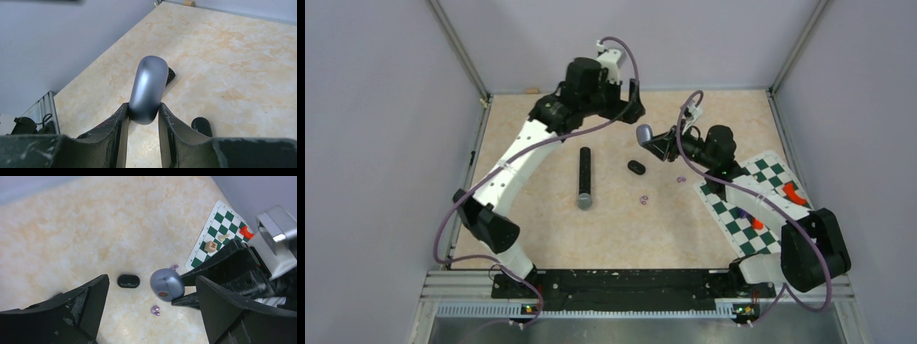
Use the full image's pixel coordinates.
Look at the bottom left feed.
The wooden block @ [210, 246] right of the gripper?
Yes
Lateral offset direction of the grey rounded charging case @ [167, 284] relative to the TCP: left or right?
right
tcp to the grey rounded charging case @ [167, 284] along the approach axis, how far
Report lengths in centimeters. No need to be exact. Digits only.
3
